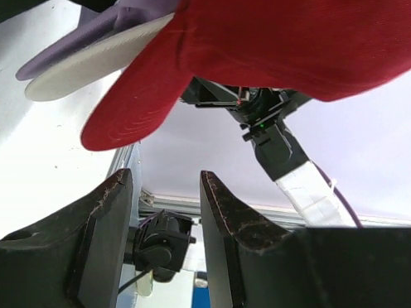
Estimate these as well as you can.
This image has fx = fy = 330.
Query: the depth at the red cap near 291,13?
(A) 102 millimetres
(B) 180 millimetres
(C) 319 millimetres
Result: A
Query: The surface at 405,82 or the red brim near 132,109, farther from camera?
(A) the surface at 405,82
(B) the red brim near 132,109
Result: A
Query: How far away does the surface at 102,132 sit from the point where this was shot?
(A) 171 millimetres
(B) 18 millimetres
(C) 81 millimetres
(D) 39 millimetres
Result: A
Query: From the camera's viewpoint, is the surface at 229,16 closer in than the surface at 351,280?
(A) Yes
(B) No
Result: B
Query: The surface at 405,82 to the red cap near 291,13, how far?
(A) 380 millimetres
(B) 633 millimetres
Result: B
Query: Guess how far the surface at 292,106 is from the lens.
(A) 425 millimetres
(B) 300 millimetres
Result: A
Query: Not the pixel distance, the real one: how far is the red brim near 132,109 from the surface at 229,16?
(A) 35 millimetres
(B) 126 millimetres
(C) 67 millimetres
(D) 240 millimetres
Result: C
